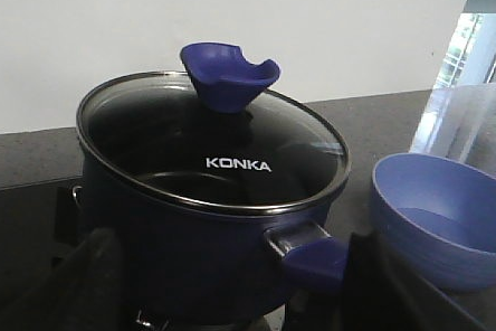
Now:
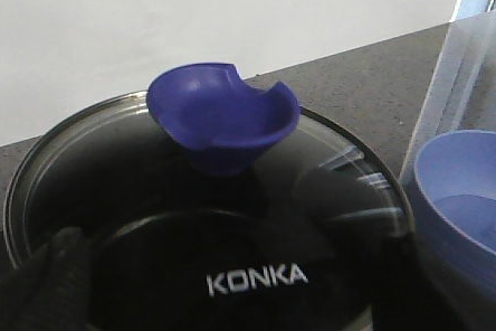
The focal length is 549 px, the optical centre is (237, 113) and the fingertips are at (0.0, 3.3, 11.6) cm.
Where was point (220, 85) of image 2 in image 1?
[229, 57]
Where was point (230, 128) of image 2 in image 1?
[232, 74]
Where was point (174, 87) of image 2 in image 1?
[198, 52]
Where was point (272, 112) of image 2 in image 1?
[261, 73]
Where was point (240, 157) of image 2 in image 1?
[236, 95]
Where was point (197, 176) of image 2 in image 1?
[206, 119]
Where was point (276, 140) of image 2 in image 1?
[261, 84]
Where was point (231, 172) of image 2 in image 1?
[230, 110]
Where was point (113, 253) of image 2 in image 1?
[144, 151]
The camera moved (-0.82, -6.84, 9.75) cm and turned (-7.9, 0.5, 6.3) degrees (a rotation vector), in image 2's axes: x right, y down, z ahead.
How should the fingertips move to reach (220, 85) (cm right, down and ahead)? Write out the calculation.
Match in image 1: (229, 57)
Lens distortion: small
With the camera's turn undone = (229, 57) rotated by (7.9, -0.5, -6.3) degrees = (213, -19)
Shift in y = -19 - 85 = -104 px
Pixels from centre = -19 - 113 = -132 px
Depth = (focal length · move down - pixels from centre · move ahead) / shift = (549 · (-6.84) - (-132) · 9.75) / (-104) = (-3755.16 - (-1287)) / (-104) = -2468.16 / (-104) = 23.7 cm
Right of the camera = (x - centre x) · depth / focal length = (220 - 237) · 23.7 / 549 = -0.7 cm
Down from the camera = (y - centre y) · depth / focal length = (85 - 113) · 23.7 / 549 = -1.2 cm
Offset = (right, down, depth) - fingertips = (-0.7, -1.2, 23.7) - (0.0, 3.3, 11.6) = (-0.7, -4.5, 12.1) cm
If I closed now, would that point be between the fingertips? no
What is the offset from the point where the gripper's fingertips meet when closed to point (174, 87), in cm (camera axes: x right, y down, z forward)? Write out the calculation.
Match in image 1: (198, 52)
Lens distortion: small
With the camera's turn undone = (198, 52) rotated by (7.9, -0.5, -6.3) degrees = (181, -21)
Shift in y = -21 - 87 = -108 px
Pixels from centre = -21 - 113 = -134 px
Depth = (focal length · move down - pixels from centre · move ahead) / shift = (549 · (-6.84) - (-134) · 9.75) / (-108) = (-3755.16 - (-1306.5)) / (-108) = -2448.66 / (-108) = 22.7 cm
Right of the camera = (x - centre x) · depth / focal length = (174 - 237) · 22.7 / 549 = -2.6 cm
Down from the camera = (y - centre y) · depth / focal length = (87 - 113) · 22.7 / 549 = -1.1 cm
Offset = (right, down, depth) - fingertips = (-2.6, -1.1, 22.7) - (0.0, 3.3, 11.6) = (-2.6, -4.4, 11.1) cm
If I closed now, would that point be between the fingertips? no
